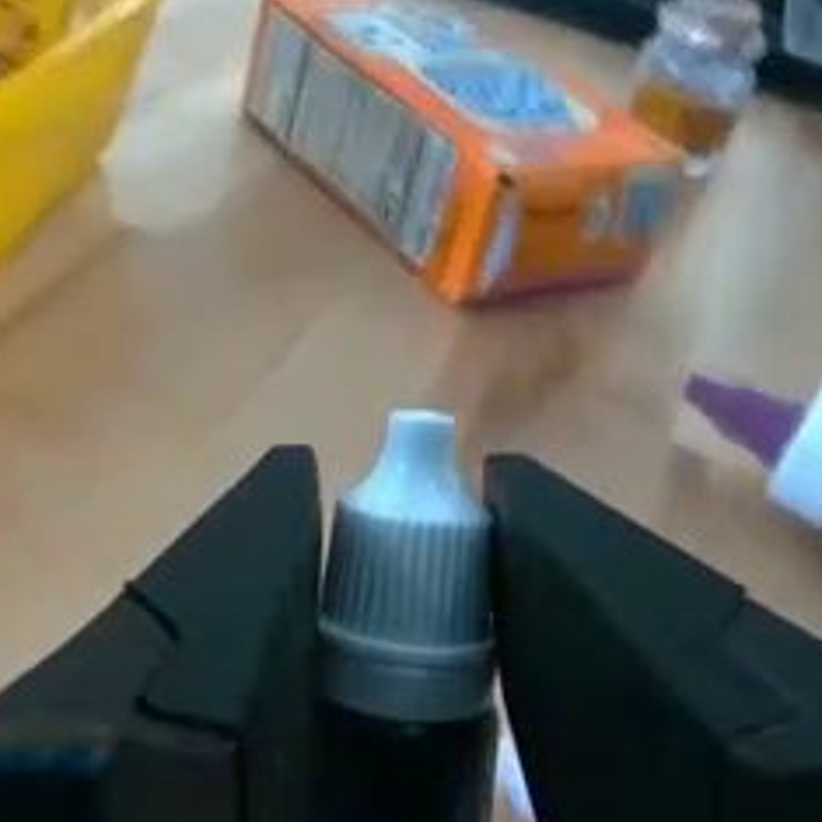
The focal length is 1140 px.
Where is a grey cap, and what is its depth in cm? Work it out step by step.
Position in the image: (407, 655)
Edge pixels: (405, 411), (405, 718)
Size in the image = 718 − 411 = 307 px
True size ≈ 2.6 cm
Depth = focal length × true size / size in the image = 1140 × 2.6 / 307 = 9.7 cm
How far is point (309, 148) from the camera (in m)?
0.34
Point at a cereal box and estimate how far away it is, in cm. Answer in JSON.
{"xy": [501, 173], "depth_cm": 27.6}
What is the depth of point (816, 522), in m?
0.23
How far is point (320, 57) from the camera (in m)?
0.33
